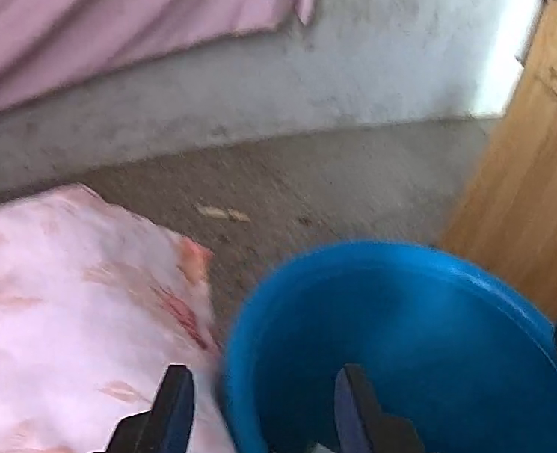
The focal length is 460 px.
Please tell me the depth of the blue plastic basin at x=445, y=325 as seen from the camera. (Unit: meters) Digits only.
0.354
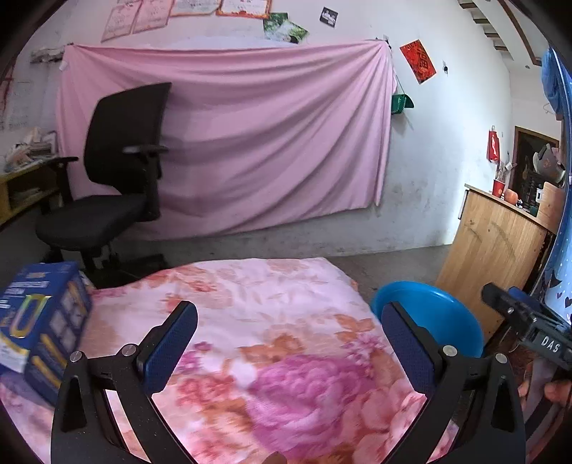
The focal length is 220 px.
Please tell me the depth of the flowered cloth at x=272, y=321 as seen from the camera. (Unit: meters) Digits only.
0.278
